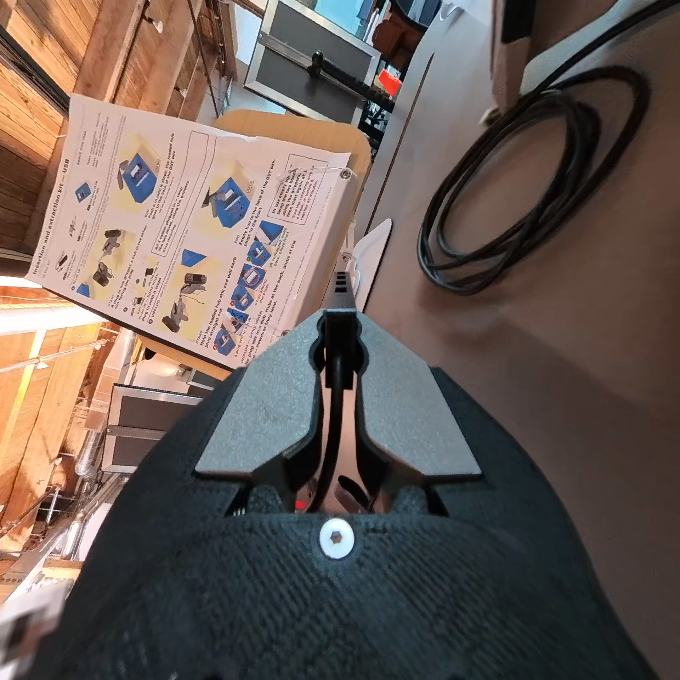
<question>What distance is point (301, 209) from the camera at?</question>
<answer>34.0 cm</answer>
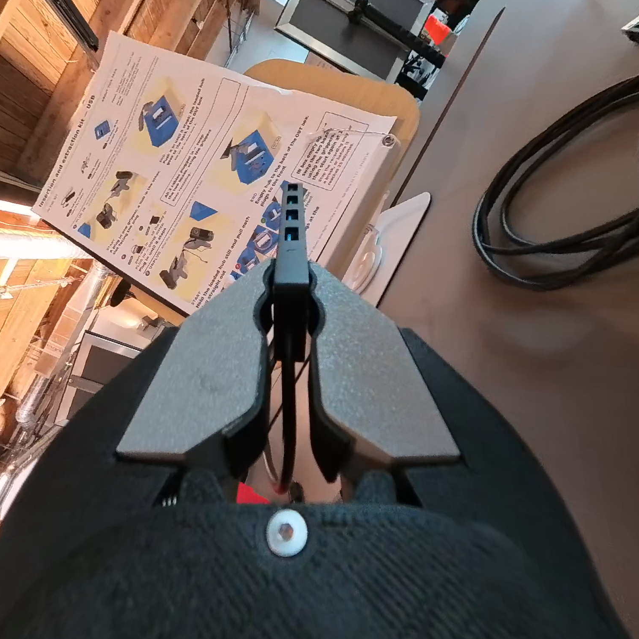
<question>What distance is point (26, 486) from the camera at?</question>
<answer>5.7 cm</answer>
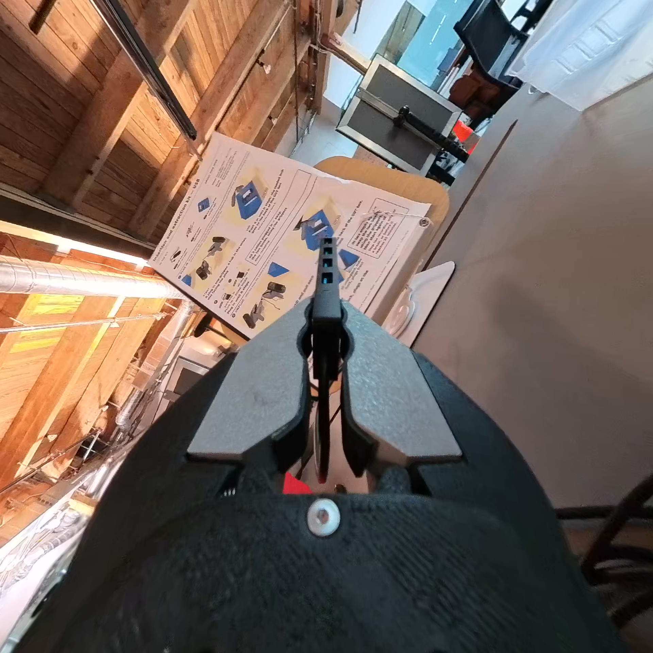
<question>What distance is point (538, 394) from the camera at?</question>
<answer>18.9 cm</answer>
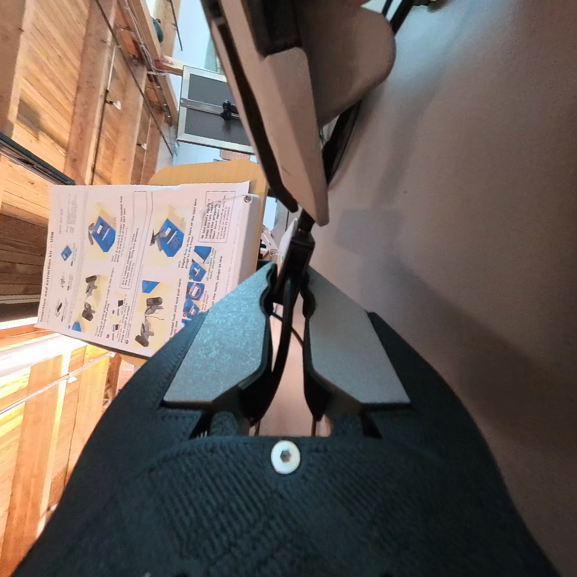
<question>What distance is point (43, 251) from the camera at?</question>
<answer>331.7 cm</answer>
